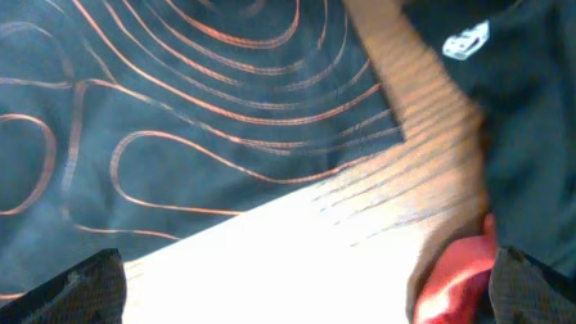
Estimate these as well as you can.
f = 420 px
To back away from the cloth at (x=138, y=86), should the gripper move toward the right or left side of the image?
right
If the robot turned its wrist camera as little as possible so that the cloth at (x=138, y=86) just slipped out of view, would it turn right or left?
right
